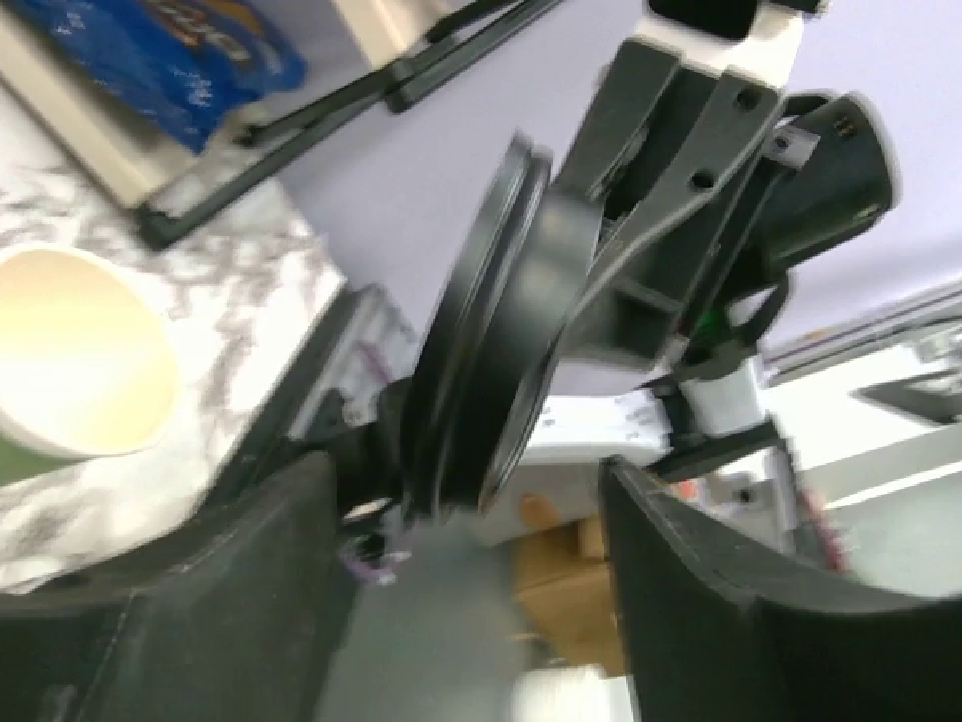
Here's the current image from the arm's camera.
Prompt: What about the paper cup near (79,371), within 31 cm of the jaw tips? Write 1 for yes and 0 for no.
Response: 1

